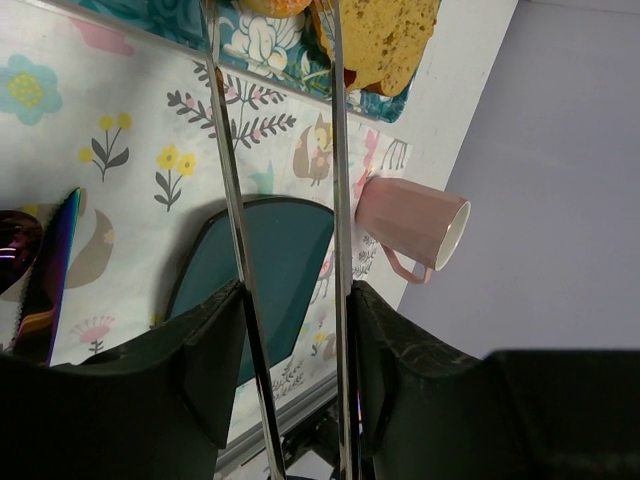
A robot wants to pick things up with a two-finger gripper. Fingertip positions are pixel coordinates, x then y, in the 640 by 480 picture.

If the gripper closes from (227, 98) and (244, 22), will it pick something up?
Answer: Yes

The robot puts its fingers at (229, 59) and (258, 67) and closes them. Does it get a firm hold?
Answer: No

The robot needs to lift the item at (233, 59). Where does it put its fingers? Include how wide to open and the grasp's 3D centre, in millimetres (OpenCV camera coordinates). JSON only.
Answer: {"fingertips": [[240, 86], [254, 40]], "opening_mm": 29, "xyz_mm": [-40, -111, 242]}

